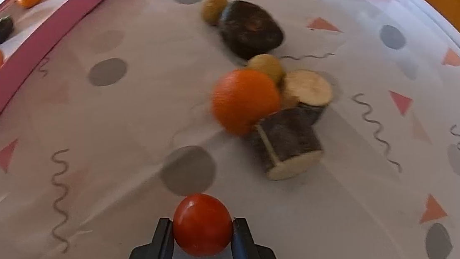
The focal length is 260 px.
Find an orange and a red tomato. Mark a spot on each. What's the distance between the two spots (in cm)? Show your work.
Orange: pixel (245, 96), depth ~ 13.1 cm
Red tomato: pixel (201, 220), depth ~ 11.0 cm
Difference across the image ~ 6.4 cm
Depth difference = 13.1 - 11.0 = 2.1 cm
Straight-line distance = sqrt(difference across the image**2 + depth difference**2) = sqrt(6.4**2 + 2.1**2) = 6.7 cm
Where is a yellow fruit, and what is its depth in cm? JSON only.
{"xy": [268, 65], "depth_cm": 15.6}
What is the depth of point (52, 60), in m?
0.20
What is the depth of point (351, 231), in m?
0.13
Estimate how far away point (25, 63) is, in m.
0.18
